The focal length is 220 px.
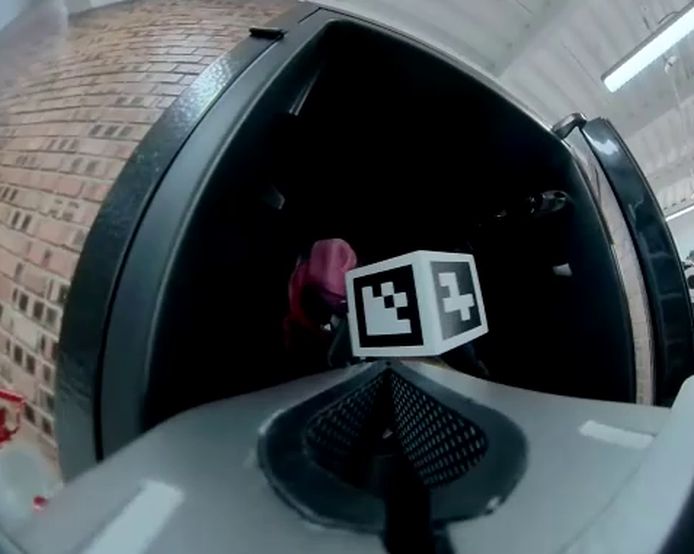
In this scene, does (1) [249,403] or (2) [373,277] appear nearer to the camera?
(1) [249,403]

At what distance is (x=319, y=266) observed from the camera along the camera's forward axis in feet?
0.90

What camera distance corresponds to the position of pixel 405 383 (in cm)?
9.4

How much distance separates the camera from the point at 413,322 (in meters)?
0.14

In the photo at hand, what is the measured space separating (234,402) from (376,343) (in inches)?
4.03

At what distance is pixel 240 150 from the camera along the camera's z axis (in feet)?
0.24

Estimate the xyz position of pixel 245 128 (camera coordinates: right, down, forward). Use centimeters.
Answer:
(-4.0, -5.4, 7.0)

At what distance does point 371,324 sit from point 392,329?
0.055 feet

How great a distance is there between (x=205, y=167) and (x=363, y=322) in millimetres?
134

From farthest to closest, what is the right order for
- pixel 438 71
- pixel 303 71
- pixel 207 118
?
pixel 438 71 > pixel 303 71 > pixel 207 118

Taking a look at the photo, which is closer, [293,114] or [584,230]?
[293,114]

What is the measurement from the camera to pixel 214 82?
65 millimetres

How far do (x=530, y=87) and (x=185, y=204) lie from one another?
249.3cm

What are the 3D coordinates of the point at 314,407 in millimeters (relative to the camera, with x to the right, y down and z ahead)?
(-12, 45, 72)

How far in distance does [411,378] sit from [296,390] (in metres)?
0.05

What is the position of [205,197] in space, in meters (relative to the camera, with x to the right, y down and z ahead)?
(-0.043, -0.023, 0.060)

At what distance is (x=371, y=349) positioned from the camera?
0.513 feet

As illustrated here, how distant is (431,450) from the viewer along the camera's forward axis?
2.95 inches

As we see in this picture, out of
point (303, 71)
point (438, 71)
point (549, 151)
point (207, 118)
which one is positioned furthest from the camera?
point (549, 151)

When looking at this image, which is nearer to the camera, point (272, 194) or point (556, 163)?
point (272, 194)

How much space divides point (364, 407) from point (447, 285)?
90mm

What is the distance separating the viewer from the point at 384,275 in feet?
0.49

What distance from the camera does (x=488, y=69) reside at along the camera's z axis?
1111mm
